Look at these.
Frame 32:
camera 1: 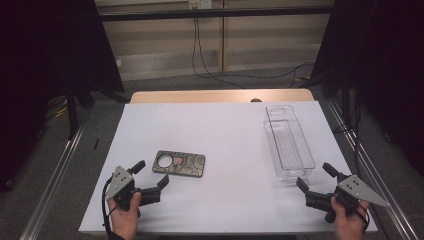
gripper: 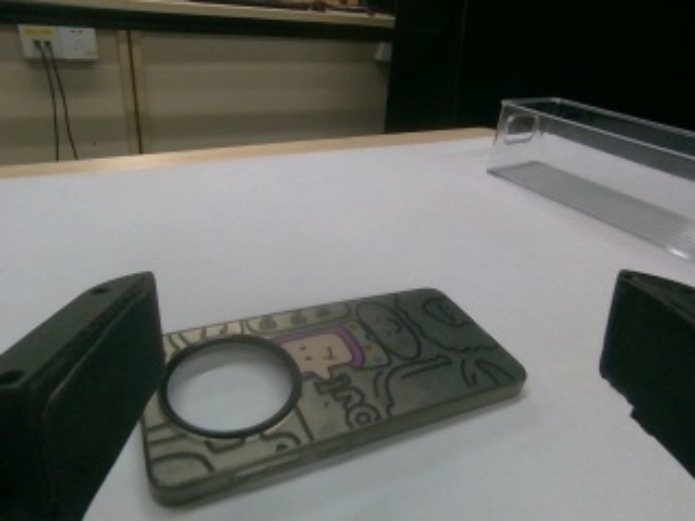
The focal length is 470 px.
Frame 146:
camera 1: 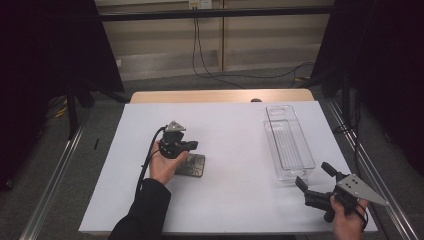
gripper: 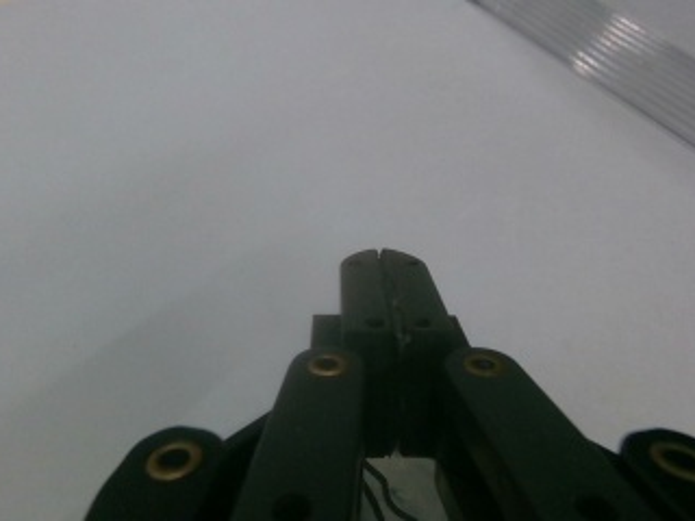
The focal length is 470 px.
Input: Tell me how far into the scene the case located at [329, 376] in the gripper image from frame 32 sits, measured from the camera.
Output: 199 mm or so.
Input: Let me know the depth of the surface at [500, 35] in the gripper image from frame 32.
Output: 1333 mm or so.
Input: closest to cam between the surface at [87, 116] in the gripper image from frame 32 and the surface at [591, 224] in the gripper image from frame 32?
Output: The surface at [591, 224] in the gripper image from frame 32.
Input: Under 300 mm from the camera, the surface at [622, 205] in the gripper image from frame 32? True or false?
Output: False.
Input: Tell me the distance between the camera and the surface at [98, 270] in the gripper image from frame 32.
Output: 268 mm.
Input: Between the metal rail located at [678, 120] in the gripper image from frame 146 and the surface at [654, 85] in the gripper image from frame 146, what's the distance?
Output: Straight line: 31 mm.
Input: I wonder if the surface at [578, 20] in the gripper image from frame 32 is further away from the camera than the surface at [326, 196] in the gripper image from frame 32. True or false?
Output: True.
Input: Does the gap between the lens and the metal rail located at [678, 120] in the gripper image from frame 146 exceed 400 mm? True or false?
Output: False.
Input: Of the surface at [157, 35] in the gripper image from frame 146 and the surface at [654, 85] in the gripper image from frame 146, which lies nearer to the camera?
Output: The surface at [157, 35] in the gripper image from frame 146 is the nearer one.
